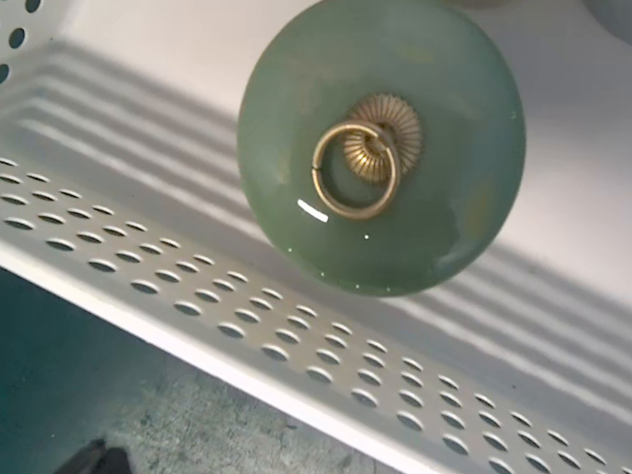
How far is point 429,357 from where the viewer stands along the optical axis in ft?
0.762

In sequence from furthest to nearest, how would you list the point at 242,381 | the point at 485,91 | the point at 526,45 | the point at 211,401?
the point at 211,401 → the point at 526,45 → the point at 242,381 → the point at 485,91

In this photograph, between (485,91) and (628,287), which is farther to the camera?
(628,287)

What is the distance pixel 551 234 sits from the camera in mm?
228

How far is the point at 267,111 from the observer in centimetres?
15.0

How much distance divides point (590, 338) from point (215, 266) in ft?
0.509

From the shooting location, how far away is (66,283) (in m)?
0.168

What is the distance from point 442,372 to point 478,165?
102 mm

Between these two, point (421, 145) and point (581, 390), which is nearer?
point (421, 145)

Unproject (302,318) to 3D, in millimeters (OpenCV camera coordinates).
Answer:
(-4, 26, 210)

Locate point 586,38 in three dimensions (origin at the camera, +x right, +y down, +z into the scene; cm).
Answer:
(11.5, -7.9, 22.1)

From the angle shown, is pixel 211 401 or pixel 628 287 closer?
pixel 628 287

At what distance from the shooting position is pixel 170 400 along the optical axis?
256mm

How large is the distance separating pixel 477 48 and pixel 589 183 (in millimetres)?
115

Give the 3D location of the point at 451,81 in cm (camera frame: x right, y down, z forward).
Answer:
(3.6, -3.8, 14.0)

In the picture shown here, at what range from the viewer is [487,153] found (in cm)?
14.4

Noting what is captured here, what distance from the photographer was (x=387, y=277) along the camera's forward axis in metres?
0.149

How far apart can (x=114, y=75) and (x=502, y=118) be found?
17.7 centimetres

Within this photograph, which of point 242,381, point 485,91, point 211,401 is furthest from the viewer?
point 211,401

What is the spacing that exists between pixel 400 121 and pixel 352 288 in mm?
43

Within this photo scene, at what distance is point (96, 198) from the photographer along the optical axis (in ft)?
0.789

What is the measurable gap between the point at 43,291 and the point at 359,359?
147 mm

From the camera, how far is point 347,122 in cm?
13.9
